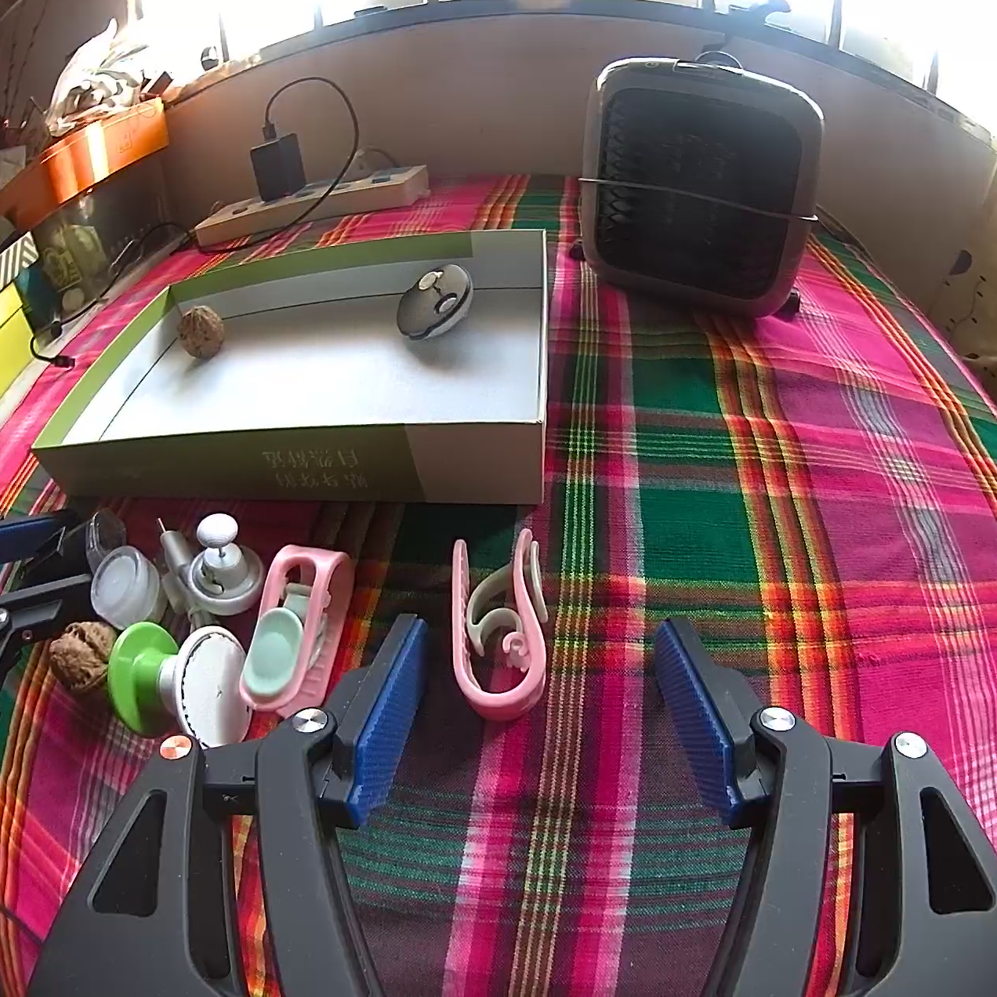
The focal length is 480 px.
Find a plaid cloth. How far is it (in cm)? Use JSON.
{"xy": [813, 485], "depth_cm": 15.9}
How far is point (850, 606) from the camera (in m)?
0.128
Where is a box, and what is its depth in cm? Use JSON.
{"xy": [313, 400], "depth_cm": 18.7}
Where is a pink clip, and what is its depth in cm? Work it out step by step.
Position in the image: (473, 623)
Edges: (452, 624), (542, 624)
Span in pixels = 542 − 452 = 90 px
Actual span ≈ 2.2 cm
Distance = focal length × actual span ÷ span in pixels = 480 × 2.2 ÷ 90 = 11.7 cm
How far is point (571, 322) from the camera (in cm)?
22.2
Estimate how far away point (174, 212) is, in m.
0.422
